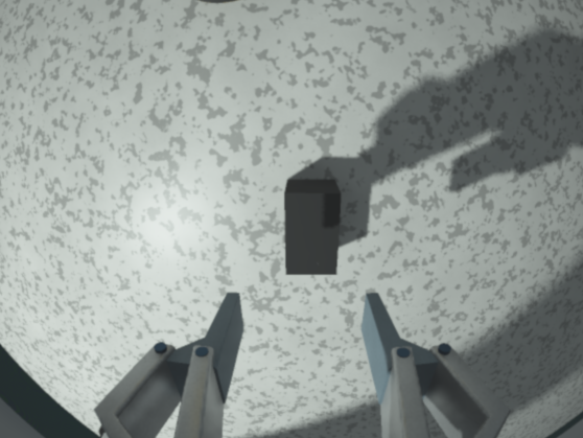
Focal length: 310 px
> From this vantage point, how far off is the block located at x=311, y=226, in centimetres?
Roughly 18.3 cm.
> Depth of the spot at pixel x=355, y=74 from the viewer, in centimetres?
Roughly 18.3 cm.
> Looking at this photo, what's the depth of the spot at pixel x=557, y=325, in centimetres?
Roughly 25.7 cm.
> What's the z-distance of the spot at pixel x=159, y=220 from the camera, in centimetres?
Roughly 22.4 cm.
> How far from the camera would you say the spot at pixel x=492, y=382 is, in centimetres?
Roughly 28.8 cm.
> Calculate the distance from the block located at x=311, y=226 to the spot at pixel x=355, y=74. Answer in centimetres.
Roughly 10.4 cm.
